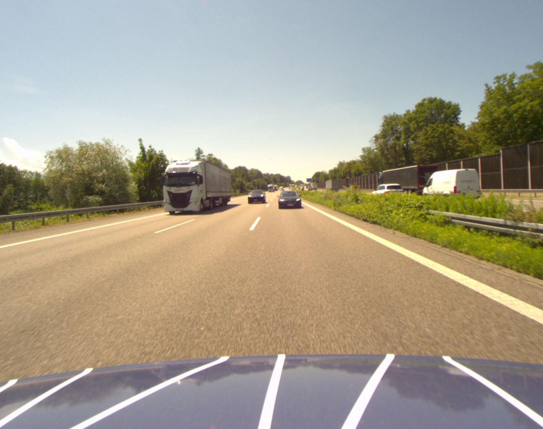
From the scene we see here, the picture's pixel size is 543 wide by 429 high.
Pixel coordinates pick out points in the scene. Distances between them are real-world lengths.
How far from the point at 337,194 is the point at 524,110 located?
71.9 ft

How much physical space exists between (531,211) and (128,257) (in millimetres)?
10141

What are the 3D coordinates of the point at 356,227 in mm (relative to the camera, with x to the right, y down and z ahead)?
(3519, 495, 13202)

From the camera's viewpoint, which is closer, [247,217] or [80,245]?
[80,245]

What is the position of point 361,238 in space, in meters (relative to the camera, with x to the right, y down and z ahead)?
(2.86, 0.75, 10.15)

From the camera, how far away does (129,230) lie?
14886 millimetres

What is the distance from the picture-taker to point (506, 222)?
286 inches

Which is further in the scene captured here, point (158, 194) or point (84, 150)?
point (158, 194)

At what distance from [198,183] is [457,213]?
1815 centimetres

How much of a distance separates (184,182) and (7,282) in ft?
62.5

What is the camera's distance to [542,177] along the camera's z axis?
30077mm

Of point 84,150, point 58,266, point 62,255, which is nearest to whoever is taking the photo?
point 58,266

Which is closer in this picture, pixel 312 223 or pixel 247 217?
pixel 312 223

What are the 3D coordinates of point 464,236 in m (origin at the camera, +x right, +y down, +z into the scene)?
(5.53, 0.60, 9.06)

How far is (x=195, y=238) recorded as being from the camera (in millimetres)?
11743

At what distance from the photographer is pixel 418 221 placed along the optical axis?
11.1 metres

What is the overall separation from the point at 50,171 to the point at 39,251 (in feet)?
69.9

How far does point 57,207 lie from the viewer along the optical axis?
26.3 meters

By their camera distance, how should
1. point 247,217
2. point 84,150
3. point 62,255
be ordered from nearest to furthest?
point 62,255 → point 247,217 → point 84,150

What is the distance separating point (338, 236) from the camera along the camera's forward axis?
10.9 meters

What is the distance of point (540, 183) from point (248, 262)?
35493 millimetres

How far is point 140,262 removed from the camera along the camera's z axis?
8.00m

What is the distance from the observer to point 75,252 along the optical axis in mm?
9777
